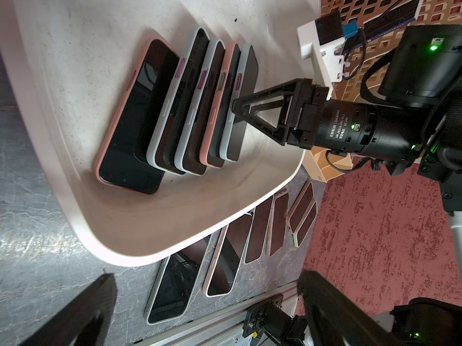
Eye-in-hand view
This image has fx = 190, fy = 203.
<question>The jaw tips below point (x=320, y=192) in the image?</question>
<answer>Yes.</answer>
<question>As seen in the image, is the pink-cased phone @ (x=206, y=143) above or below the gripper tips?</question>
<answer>The pink-cased phone @ (x=206, y=143) appears above the gripper tips in the image.</answer>
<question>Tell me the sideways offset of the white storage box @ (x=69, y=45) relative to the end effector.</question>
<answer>Around 11.5 centimeters to the left.</answer>
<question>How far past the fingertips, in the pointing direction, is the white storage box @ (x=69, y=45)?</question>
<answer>Around 12.4 centimeters forward.</answer>
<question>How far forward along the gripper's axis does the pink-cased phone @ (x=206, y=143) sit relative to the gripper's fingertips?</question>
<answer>Still 16.5 centimeters.</answer>
